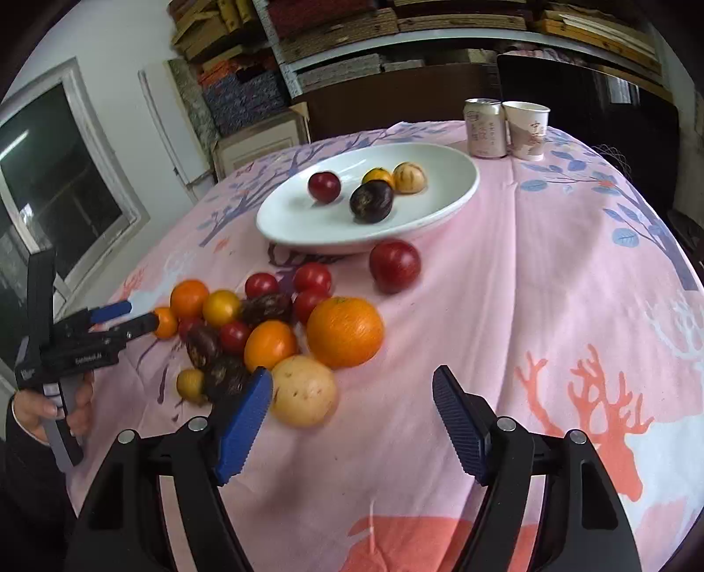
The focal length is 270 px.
> How far should the tan yellow fruit at (304, 386) move left/right, up/down and forward/back, in the camera's frame, to reach where the drink can at (485, 116) is? Give it in m.
Right by 0.209 meters / up by 0.301 meters / forward by 0.144 meters
> Taking the paper cup at (526, 118) as the fixed target, in which direction, right or left, must the dark brown fruit at (372, 199) travel within the frame?
Right
> in this photo, which way does the paper cup at (526, 118) have to slide to end up at the white plate at (291, 219): right or left?
Left
> To get the tan yellow fruit at (304, 386) over to the paper cup at (526, 118), would it have to move closer to the camera or farther from the camera?
Farther
> The dark brown fruit at (372, 199) is where the tan yellow fruit at (304, 386) needs to go. Does it have to move closer to the camera or farther from the camera?
Farther
> In this wrist-camera image, is the tan yellow fruit at (304, 386) farther from the camera than the white plate at (291, 219) or closer to it?
Closer
> Check this for me: is the dark brown fruit at (372, 199) wider than 0.022 meters? Reply YES or NO.
YES
